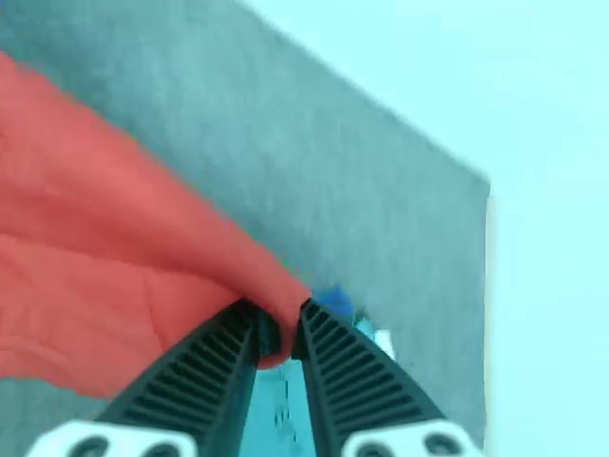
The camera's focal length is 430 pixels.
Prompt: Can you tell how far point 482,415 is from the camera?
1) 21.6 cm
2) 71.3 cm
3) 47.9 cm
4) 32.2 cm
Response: 3) 47.9 cm

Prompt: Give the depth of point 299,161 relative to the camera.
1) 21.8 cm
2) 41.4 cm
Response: 2) 41.4 cm

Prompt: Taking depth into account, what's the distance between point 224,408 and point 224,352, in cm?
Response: 1.9 cm

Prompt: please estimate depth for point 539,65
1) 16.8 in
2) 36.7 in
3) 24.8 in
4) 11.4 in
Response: 1) 16.8 in

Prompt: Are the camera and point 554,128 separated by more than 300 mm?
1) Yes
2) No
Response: 1) Yes

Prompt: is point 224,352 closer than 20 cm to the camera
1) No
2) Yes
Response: 2) Yes

